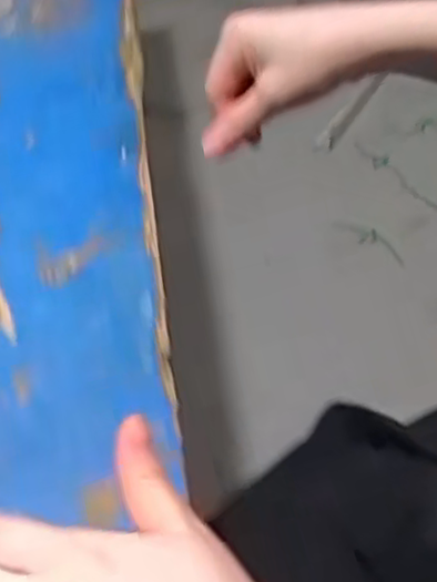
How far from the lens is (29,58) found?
0.543 meters

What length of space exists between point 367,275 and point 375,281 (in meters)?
0.017

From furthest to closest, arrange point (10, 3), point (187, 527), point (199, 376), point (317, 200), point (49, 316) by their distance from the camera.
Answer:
point (317, 200) > point (199, 376) > point (10, 3) > point (49, 316) > point (187, 527)

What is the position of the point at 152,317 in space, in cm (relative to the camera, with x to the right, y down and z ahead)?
(-3.4, 1.3, 41.2)

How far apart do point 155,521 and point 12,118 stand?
308 mm

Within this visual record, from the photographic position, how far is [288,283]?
4.336ft

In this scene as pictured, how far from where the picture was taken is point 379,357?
1.276m

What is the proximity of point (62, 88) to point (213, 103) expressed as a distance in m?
0.121

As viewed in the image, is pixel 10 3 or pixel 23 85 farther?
pixel 10 3

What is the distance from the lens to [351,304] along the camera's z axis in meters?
1.318

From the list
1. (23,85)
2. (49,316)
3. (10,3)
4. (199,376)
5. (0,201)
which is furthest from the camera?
(199,376)

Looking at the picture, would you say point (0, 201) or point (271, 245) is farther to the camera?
point (271, 245)

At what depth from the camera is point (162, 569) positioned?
272mm

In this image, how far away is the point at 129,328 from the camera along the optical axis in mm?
407

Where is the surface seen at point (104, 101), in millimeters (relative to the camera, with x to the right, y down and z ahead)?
(-76, -126, 528)

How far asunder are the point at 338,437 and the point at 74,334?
0.194 metres

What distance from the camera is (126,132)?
0.500m

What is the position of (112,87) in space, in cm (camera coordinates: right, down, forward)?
(-7.2, -13.8, 53.7)

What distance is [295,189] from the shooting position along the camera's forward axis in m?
1.395

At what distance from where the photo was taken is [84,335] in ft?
1.315

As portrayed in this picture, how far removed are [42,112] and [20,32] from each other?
8.3 centimetres

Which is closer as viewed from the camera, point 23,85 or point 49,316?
point 49,316

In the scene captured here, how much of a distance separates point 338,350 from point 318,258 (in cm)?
16.0
